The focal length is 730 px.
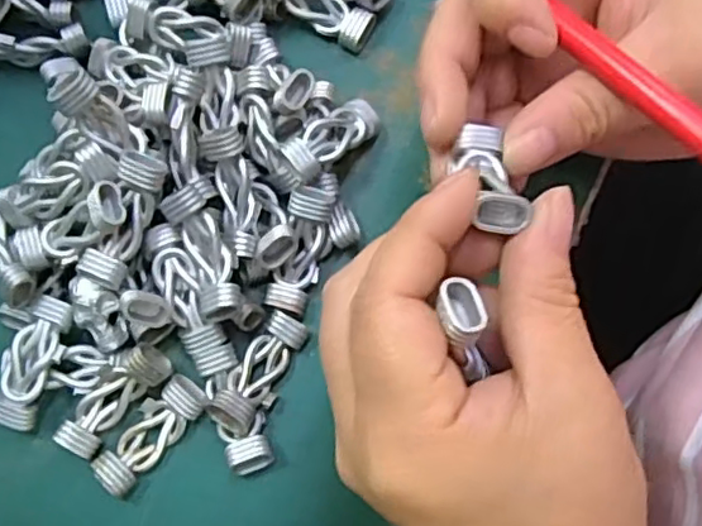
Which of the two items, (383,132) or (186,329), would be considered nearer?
(186,329)

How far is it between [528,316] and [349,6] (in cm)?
16.0

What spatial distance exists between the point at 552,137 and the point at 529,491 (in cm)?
10.3

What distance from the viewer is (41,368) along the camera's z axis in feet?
0.779

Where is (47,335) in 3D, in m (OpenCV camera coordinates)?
(-0.104, 0.025, 0.241)

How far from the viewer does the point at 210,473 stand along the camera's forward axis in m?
0.245

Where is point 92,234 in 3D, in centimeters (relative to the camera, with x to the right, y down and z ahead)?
(-8.5, -0.9, 23.5)

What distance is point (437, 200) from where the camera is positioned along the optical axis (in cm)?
18.2

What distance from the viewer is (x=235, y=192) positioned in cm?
25.3

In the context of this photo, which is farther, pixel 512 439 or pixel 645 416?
pixel 645 416

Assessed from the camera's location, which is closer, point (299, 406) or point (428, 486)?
point (428, 486)

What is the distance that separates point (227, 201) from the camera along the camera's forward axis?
0.832 feet

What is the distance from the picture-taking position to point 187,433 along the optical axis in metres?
0.247

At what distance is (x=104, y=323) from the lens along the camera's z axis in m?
0.240

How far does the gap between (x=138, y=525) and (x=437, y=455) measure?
0.427 feet

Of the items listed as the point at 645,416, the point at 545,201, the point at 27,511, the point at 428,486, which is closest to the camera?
the point at 428,486

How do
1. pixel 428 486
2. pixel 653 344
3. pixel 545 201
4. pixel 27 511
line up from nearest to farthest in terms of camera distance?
pixel 428 486 → pixel 545 201 → pixel 27 511 → pixel 653 344

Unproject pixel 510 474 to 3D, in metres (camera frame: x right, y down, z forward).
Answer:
(0.035, 0.047, 0.163)

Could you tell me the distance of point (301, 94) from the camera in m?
0.261

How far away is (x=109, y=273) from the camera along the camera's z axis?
0.769 ft

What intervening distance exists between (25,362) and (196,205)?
0.080 metres

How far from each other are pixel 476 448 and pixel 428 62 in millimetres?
115

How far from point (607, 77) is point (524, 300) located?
72 mm
